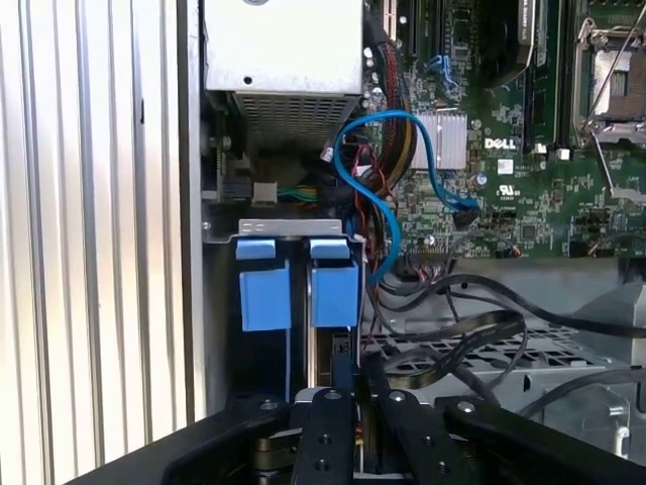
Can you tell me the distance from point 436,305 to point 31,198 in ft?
1.073

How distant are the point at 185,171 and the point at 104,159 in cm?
18.9

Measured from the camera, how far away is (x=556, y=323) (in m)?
0.309

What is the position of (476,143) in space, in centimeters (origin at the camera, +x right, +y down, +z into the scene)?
(12.3, -8.3, 31.8)

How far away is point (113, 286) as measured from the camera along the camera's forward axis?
0.308 meters

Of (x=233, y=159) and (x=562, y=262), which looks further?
(x=562, y=262)

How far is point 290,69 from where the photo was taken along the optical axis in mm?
158

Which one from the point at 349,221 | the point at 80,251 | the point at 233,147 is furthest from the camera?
the point at 80,251

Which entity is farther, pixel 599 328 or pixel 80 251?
pixel 80 251

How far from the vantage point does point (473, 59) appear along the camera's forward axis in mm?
312

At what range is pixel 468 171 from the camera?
318 millimetres

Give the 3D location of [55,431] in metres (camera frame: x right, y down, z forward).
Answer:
(-0.209, 0.143, 0.308)

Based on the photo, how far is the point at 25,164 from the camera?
0.294 meters

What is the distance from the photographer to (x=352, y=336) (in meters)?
0.184

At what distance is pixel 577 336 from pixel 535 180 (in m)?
0.127

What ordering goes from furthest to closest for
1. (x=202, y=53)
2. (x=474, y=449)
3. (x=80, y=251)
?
(x=80, y=251) > (x=202, y=53) > (x=474, y=449)

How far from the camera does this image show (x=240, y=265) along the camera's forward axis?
0.175 metres

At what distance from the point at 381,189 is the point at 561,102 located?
17.6cm

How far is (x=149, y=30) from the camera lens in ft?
0.990

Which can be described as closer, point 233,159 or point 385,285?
point 233,159

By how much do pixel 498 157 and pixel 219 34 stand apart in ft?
0.810

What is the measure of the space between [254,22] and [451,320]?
0.896 feet

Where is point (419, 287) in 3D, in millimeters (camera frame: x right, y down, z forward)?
(76, 31, 313)
